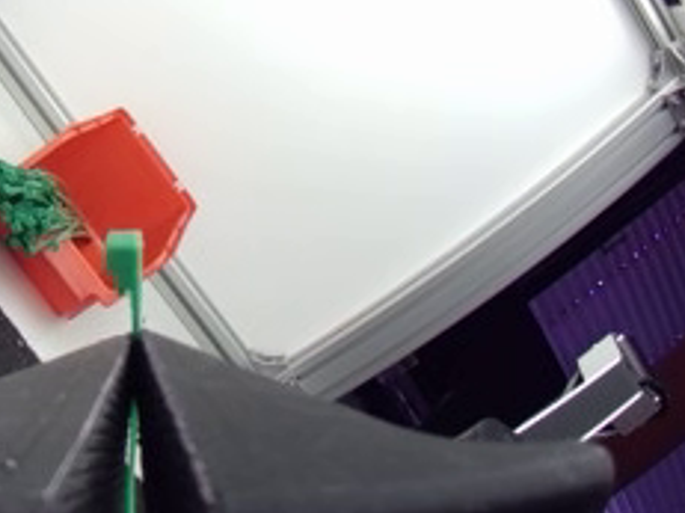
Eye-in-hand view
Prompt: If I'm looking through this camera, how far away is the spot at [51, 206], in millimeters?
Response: 492

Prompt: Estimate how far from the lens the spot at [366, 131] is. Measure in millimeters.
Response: 855

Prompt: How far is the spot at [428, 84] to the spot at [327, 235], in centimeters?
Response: 23.6

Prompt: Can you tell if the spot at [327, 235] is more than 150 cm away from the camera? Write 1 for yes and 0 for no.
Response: 0

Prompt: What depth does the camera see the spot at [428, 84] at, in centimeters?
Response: 84.5

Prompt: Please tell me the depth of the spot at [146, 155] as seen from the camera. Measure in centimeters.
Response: 71.5

